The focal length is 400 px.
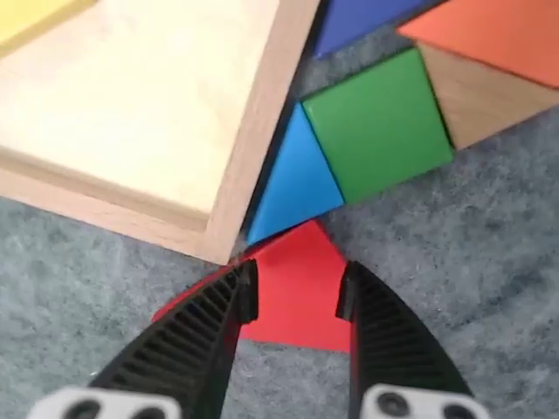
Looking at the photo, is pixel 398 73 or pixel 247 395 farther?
pixel 247 395

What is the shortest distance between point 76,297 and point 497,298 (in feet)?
0.51

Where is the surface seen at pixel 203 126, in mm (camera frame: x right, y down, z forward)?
(-22, -25, 124)

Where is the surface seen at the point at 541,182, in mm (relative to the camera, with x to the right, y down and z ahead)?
(87, -8, 130)

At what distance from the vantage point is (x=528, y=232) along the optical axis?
13.7 cm

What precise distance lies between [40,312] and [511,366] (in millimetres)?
185

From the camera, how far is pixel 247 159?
0.394 ft

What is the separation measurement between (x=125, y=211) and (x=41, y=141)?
35mm

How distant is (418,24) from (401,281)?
85 mm

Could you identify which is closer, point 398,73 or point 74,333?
point 398,73

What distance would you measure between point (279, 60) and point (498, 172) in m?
0.08

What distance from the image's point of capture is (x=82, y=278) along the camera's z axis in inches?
5.81

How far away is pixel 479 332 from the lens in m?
0.15

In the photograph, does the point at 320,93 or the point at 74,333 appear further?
the point at 74,333

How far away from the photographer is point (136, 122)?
12.4 centimetres

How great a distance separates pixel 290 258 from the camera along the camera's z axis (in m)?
0.14

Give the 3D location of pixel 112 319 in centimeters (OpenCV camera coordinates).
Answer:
(-6.3, 4.4, 15.4)

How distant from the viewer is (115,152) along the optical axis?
5.04 inches

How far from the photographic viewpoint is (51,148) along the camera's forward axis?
0.421 ft

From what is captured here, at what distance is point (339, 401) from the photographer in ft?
0.54

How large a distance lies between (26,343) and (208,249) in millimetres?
92
